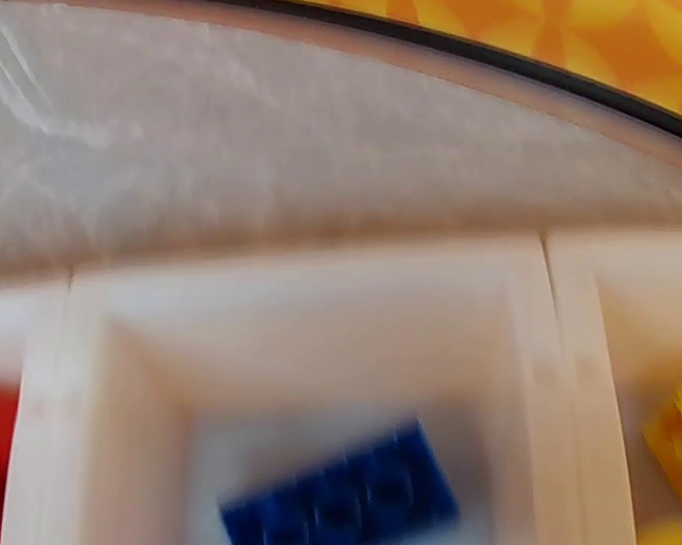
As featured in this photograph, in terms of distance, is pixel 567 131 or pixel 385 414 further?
pixel 567 131

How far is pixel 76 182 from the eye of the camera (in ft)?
1.009

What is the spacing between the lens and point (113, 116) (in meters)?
0.328

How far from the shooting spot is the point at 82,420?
6.23 inches

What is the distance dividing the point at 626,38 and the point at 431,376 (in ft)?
0.610

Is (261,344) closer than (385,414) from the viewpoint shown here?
Yes

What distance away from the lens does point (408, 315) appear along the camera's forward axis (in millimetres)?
174

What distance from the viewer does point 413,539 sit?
207mm

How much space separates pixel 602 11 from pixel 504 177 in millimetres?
91

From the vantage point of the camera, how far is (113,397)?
0.172 metres

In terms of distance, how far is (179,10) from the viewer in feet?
1.216

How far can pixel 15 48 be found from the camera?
37.9 cm

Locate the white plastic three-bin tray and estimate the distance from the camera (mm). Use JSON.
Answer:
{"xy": [302, 294], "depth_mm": 171}

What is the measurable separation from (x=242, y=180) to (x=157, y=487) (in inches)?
5.76

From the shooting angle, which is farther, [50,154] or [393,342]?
[50,154]

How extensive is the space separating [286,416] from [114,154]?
0.162m

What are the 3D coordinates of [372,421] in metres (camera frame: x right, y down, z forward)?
(0.011, 0.048, 0.224)

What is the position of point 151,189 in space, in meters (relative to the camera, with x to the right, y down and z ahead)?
(-0.082, -0.038, 0.299)
